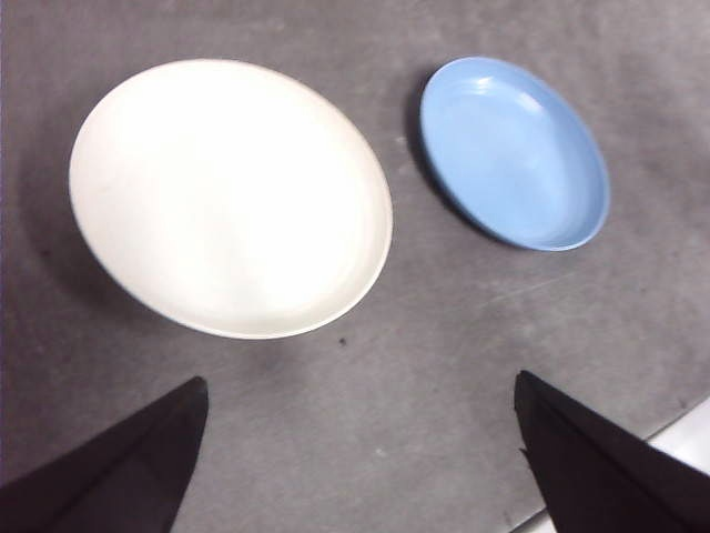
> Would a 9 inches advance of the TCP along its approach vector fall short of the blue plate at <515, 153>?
yep
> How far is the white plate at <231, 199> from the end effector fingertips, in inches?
9.8
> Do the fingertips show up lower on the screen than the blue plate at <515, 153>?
yep
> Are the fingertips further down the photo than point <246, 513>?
nope
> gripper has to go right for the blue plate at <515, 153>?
yep
